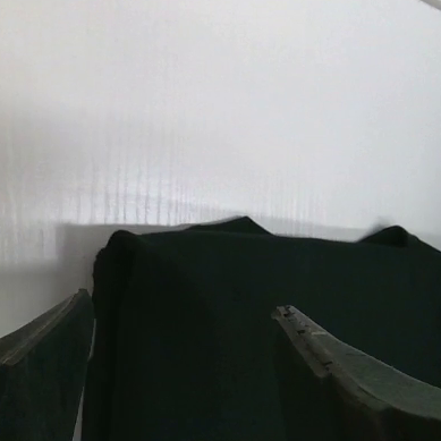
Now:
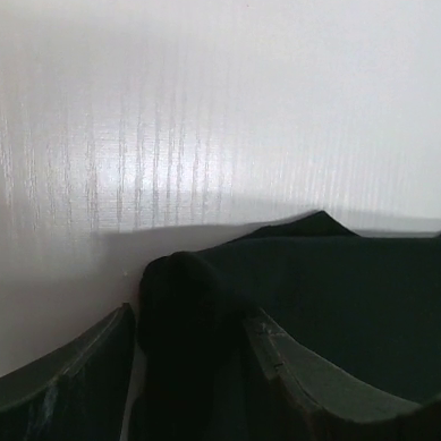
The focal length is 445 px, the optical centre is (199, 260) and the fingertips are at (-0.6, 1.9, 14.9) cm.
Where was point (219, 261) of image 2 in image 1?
[162, 247]
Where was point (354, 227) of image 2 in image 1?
[276, 230]
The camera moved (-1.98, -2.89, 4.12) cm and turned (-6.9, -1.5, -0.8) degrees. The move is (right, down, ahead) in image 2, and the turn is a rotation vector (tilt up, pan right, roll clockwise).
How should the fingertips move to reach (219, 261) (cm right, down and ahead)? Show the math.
Same point in image 1: (162, 247)
Lens distortion: small
Without the rotation = (162, 247) rotated by (6.9, 1.5, 0.8) degrees = (174, 193)
Disparity in y = 193 - 261 = -68 px
Pixels from centre = 193 - 260 = -67 px
Depth = (focal length * move down - pixels from centre * move ahead) / disparity = (445 * (-2.89) - (-67) * 4.12) / (-68) = (-1286.05 - (-276.04)) / (-68) = -1010.01 / (-68) = 14.9 cm
Right of the camera = (x - centre x) * depth / focal length = (219 - 199) * 14.9 / 445 = 0.7 cm
Down from the camera = (y - centre y) * depth / focal length = (261 - 260) * 14.9 / 445 = 0.0 cm
From the fingertips = (right, down, depth) - fingertips = (0.7, 0.0, 14.9) - (-0.6, 1.9, 14.9) = (1.3, -1.9, 0.0) cm
If I closed now, would that point be between the fingertips? maybe
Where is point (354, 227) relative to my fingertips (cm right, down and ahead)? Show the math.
Same point in image 1: (276, 230)
Lens distortion: small
Without the rotation = (276, 230) rotated by (6.9, 1.5, 0.8) degrees = (290, 176)
Disparity in x = 290 - 354 = -64 px
Pixels from centre = 290 - 199 = 91 px
Depth = (focal length * move right - pixels from centre * move ahead) / disparity = (445 * (-1.98) - 91 * 4.12) / (-64) = (-881.1 - 374.92) / (-64) = -1256.02 / (-64) = 19.6 cm
Right of the camera = (x - centre x) * depth / focal length = (354 - 199) * 19.6 / 445 = 6.8 cm
Down from the camera = (y - centre y) * depth / focal length = (227 - 260) * 19.6 / 445 = -1.5 cm
From the fingertips = (right, down, depth) - fingertips = (6.8, -1.5, 19.6) - (-0.6, 1.9, 14.9) = (7.4, -3.4, 4.7) cm
If I closed now, would that point be between the fingertips? no
